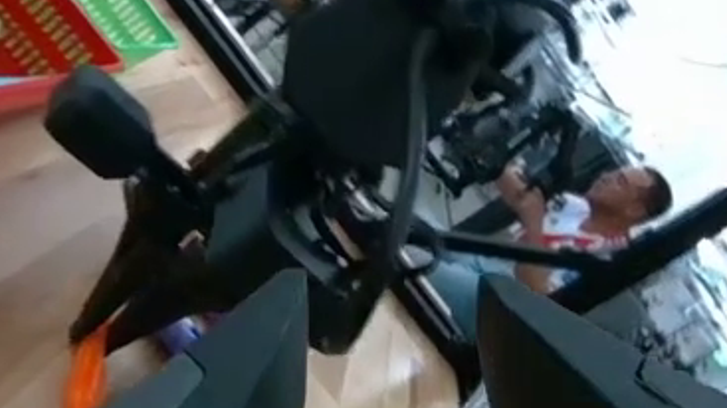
How far from the camera would you say point column 682, row 20 is?
4162 millimeters
Hey, which is nearer the camera, point column 24, row 151 or point column 274, row 361?
Point column 274, row 361
What's the range from the camera to point column 92, row 290?
342 millimeters
How far does point column 274, row 361 sit from point column 24, row 151?
349 millimeters
Where along the depth axis is point column 272, row 319, counting from the camera?
84 millimeters
How much distance separates the camera from point column 646, row 24?
4227 millimeters
What is the distance between the camera and point column 561, row 383?
76 millimeters
